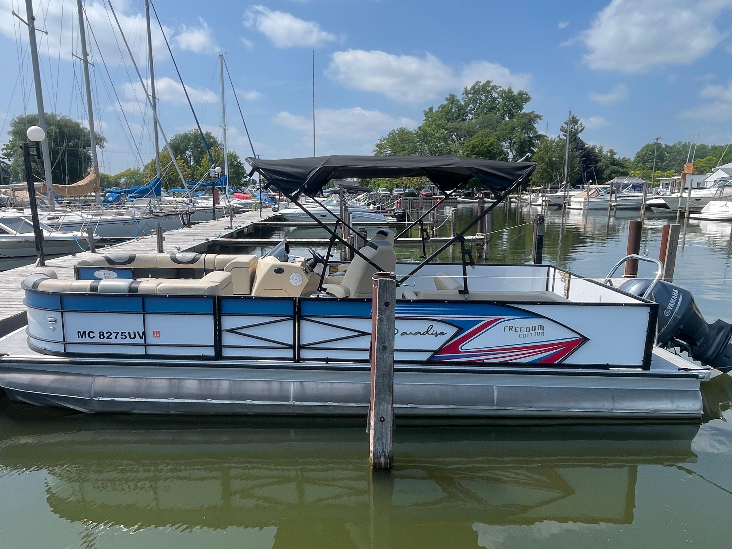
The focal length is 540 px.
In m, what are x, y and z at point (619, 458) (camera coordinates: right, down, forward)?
(2.68, 1.96, 5.83)

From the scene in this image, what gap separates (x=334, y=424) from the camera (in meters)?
6.25

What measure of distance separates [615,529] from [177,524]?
376 cm

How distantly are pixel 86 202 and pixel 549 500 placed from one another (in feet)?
79.9

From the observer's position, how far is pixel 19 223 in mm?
16640

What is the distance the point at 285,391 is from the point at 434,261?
16.2ft

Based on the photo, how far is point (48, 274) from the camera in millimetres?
6398

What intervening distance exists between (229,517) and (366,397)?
6.55 feet

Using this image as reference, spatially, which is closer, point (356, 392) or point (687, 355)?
point (356, 392)

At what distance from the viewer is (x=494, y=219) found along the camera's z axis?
4197cm

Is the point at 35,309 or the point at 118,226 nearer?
the point at 35,309

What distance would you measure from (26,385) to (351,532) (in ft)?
13.5

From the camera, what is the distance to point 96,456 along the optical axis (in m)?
5.57

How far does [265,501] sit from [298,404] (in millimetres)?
1279

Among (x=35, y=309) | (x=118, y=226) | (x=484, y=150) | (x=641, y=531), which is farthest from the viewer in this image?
(x=484, y=150)

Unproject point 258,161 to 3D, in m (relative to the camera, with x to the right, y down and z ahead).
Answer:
(-1.15, -1.19, 5.67)

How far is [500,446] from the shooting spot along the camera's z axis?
19.5 feet

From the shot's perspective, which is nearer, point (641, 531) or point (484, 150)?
point (641, 531)

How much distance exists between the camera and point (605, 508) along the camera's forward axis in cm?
497

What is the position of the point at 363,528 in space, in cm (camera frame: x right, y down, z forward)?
(-3, 218, 456)

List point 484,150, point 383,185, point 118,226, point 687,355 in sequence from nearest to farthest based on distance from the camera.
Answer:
1. point 687,355
2. point 118,226
3. point 484,150
4. point 383,185

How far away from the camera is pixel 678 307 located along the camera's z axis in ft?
24.0

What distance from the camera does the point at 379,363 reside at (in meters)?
4.94
